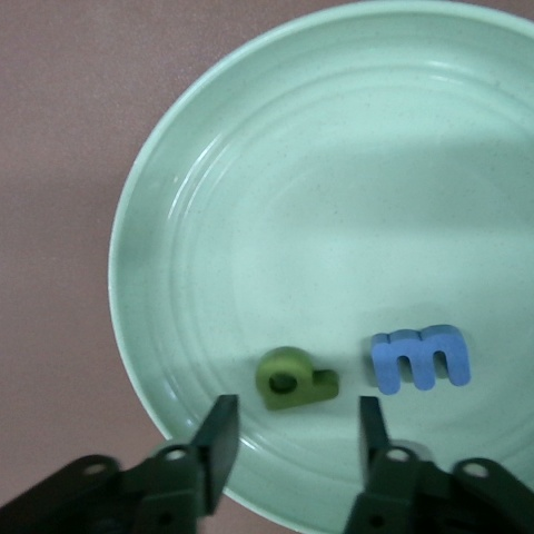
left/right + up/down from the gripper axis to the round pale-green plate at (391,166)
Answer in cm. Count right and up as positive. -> +3, +10
